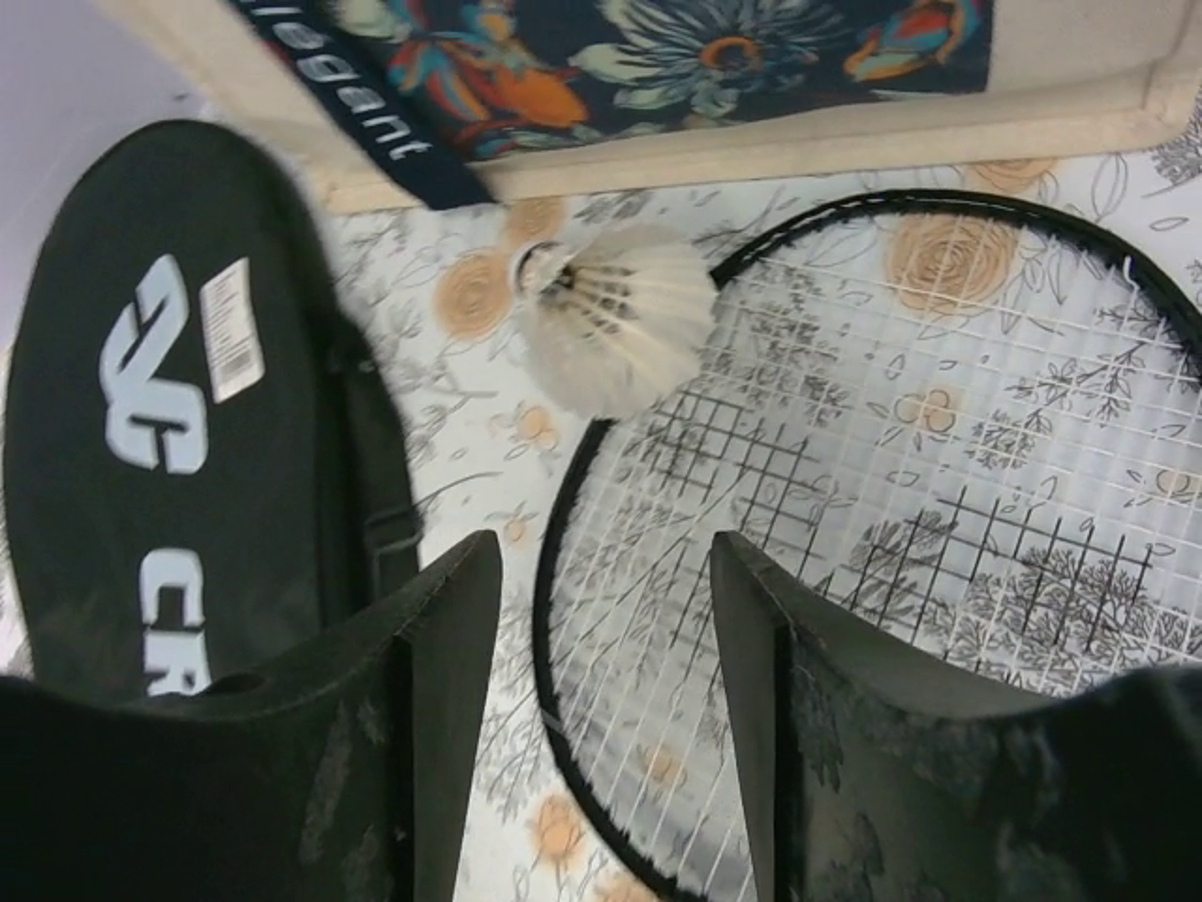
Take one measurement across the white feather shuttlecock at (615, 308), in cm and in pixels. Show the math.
Actual span ≈ 6.5 cm
Edges: (599, 234), (639, 412)
Span in pixels = √((639 − 599)² + (412 − 234)²) = 182 px
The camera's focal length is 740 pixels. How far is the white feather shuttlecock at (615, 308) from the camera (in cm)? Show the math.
Depth = focal length × actual span / span in pixels = 740 × 6.5 / 182 = 26.4 cm
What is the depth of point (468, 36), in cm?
21.4
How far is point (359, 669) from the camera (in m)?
0.079
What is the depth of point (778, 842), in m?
0.092
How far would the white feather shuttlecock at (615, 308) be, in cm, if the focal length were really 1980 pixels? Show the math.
Depth = focal length × actual span / span in pixels = 1980 × 6.5 / 182 = 70.7 cm
